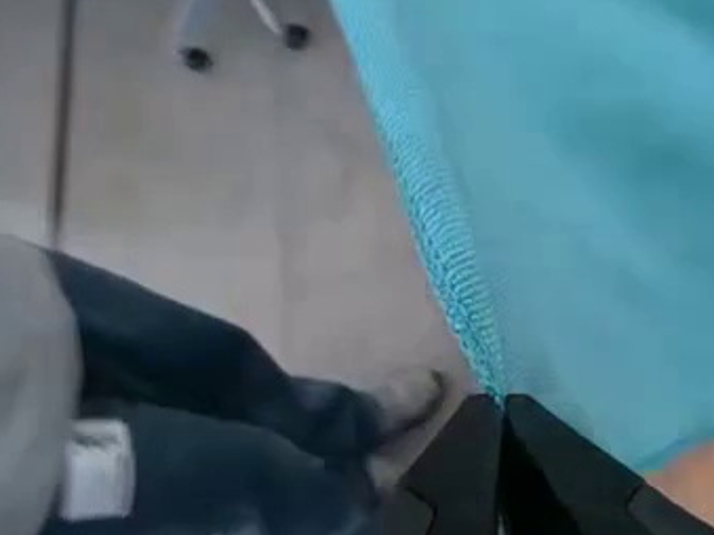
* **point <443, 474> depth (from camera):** 0.07 metres
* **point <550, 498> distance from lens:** 0.07 metres
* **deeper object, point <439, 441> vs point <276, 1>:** Point <276, 1>
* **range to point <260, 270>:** 1.62 metres
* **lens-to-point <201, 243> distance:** 1.77 metres
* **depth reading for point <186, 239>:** 1.81 metres
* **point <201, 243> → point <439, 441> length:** 1.73 metres
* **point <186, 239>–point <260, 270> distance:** 0.29 metres
